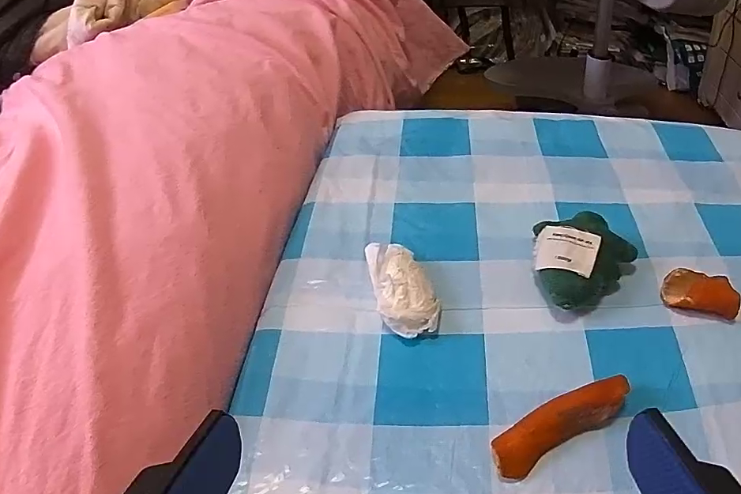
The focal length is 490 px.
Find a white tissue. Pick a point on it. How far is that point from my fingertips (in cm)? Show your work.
Where the fingertips would meet: at (430, 407), depth ≈ 13.1 cm
White tissue: at (410, 309), depth ≈ 26.1 cm
Ahead = object depth - fingertip depth = 26.1 - 13.1 = 13.0 cm
Right of the fingertips ≈ -1.1 cm
Down from the fingertips ≈ -1.9 cm
Straight-line distance = √(ahead² + right² + down²) = √(13.0² + (-1.1)² + (-1.9)²) = 13.2 cm
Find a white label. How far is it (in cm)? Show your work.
Pixel: (563, 248)
Edge pixels: (536, 246), (597, 255)
Size in pixels = √((597 - 536)² + (255 - 246)²) = 62 px
Actual size ≈ 3.6 cm
Distance = focal length × actual size / size in pixels = 490 × 3.6 / 62 = 28.5 cm
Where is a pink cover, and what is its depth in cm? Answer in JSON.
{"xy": [24, 319], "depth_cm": 21.4}
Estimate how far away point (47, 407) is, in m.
0.180
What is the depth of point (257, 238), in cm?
29.6
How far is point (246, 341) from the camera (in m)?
0.261
